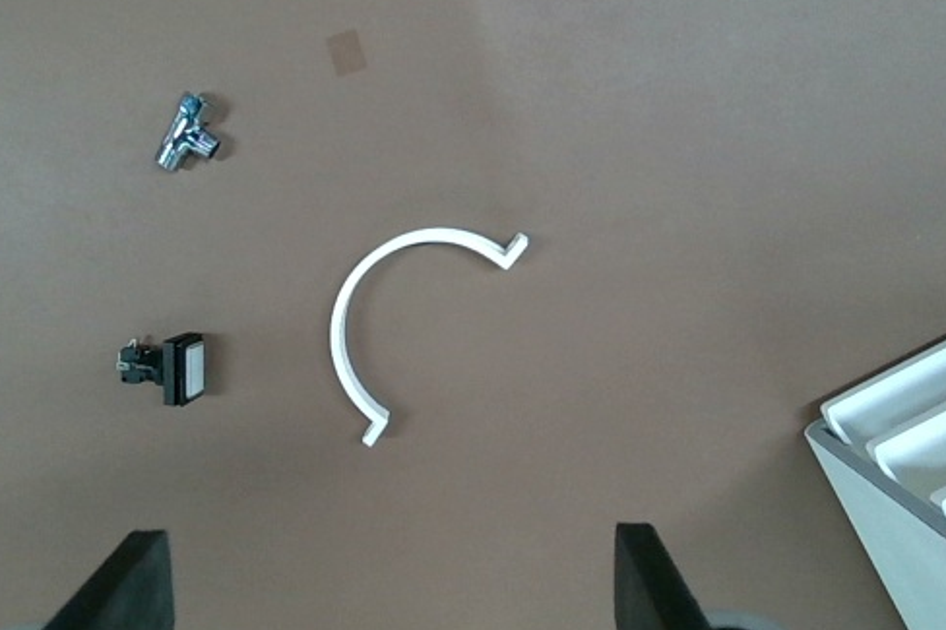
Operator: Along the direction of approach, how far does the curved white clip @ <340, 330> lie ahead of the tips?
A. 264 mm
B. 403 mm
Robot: B
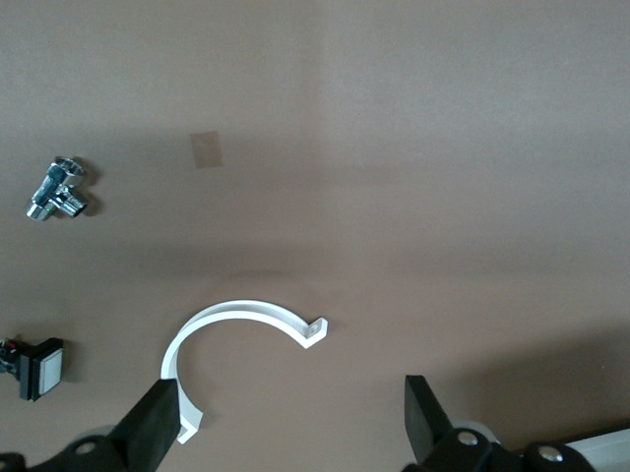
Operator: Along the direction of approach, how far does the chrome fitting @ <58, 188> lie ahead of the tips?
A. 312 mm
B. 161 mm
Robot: B
